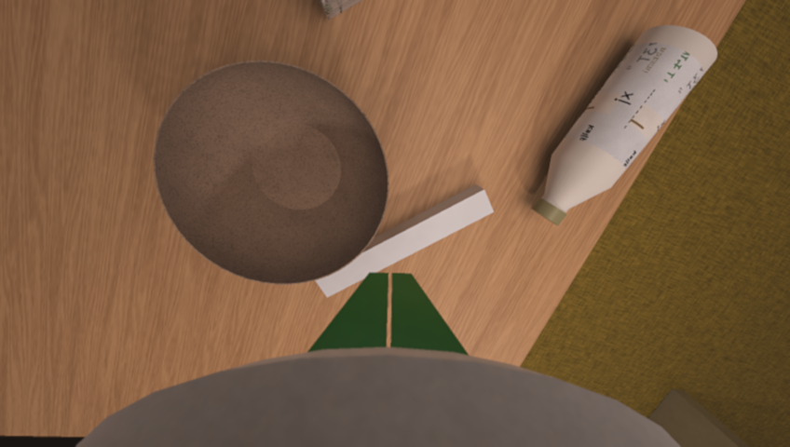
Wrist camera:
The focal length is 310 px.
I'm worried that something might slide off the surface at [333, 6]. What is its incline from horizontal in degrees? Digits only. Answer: 90
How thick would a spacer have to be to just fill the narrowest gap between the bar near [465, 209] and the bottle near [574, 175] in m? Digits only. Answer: 0.037
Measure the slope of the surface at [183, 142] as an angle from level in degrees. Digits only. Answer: 70
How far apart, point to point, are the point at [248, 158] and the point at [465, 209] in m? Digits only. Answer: 0.207
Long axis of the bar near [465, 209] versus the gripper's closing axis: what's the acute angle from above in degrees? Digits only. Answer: 29
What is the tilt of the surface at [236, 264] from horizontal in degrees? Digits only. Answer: 81
